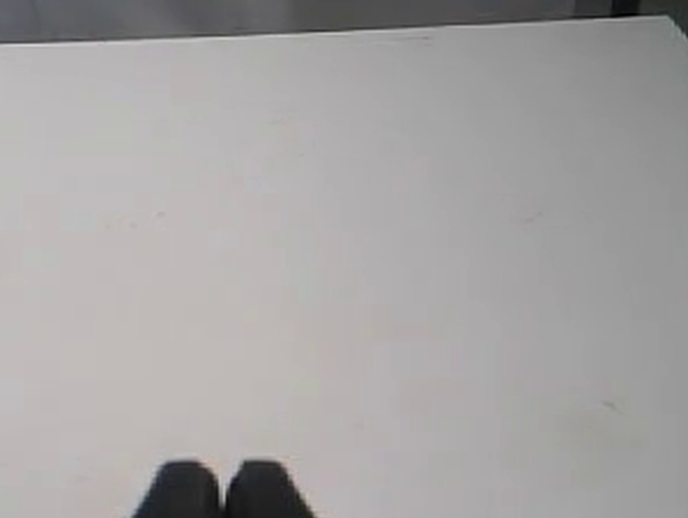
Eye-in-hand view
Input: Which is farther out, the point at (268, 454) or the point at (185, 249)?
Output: The point at (185, 249) sits farther back.
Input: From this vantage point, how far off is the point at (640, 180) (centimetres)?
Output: The depth is 53.8 cm.
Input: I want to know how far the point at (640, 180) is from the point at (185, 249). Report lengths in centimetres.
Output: Straight line: 21.1 cm.
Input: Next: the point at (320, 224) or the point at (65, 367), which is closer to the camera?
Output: That would be the point at (65, 367).
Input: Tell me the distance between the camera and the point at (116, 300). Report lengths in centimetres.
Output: 44.9 cm from the camera.
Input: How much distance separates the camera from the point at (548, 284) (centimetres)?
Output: Roughly 46.8 cm from the viewpoint.
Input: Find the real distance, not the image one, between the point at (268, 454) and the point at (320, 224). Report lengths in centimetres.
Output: My estimate is 14.7 cm.
